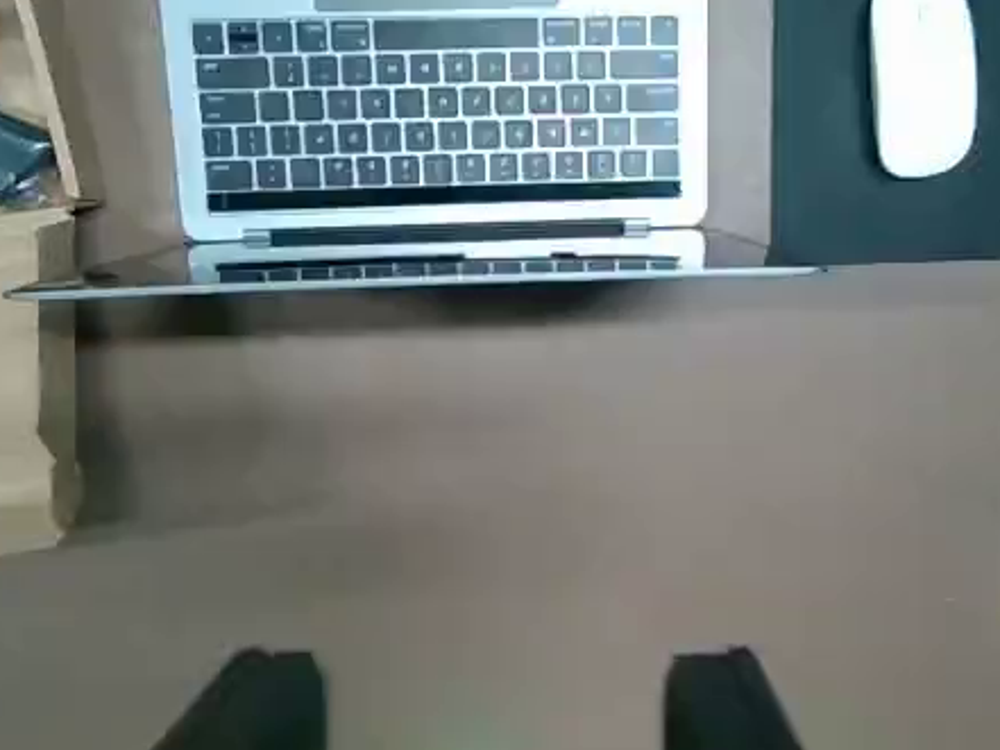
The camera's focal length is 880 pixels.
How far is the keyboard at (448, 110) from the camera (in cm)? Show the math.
True size ≈ 27.3 cm
Endpoints: (199, 116), (678, 106)
Size in the image = sqrt((678 - 199)^2 + (116 - 106)^2) = 479 px
Distance = focal length * true size / size in the image = 880 * 27.3 / 479 = 50.2 cm
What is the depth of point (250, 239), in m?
0.507
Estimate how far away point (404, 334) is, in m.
0.528
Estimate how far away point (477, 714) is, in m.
0.581
